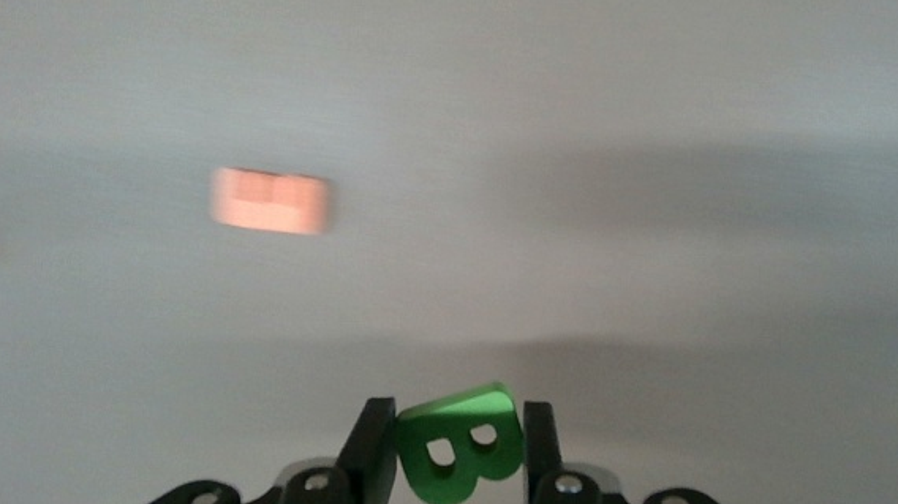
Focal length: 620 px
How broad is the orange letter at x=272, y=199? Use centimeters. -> About 2.0 cm across.
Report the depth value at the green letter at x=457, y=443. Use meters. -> About 0.155 m.
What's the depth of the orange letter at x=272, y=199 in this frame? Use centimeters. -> It's about 21.0 cm away.
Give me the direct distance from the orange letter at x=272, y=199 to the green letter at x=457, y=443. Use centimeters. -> I get 10.8 cm.
